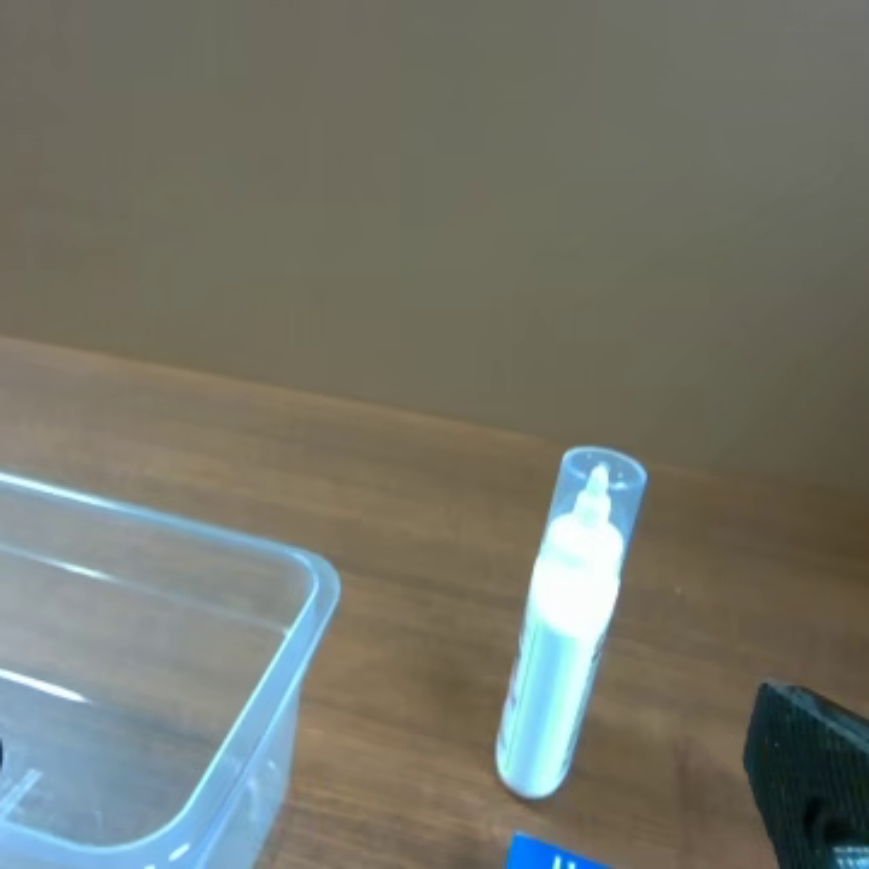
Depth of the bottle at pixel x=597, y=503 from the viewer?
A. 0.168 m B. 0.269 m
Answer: B
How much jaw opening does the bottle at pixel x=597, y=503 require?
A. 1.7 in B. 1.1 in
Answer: B
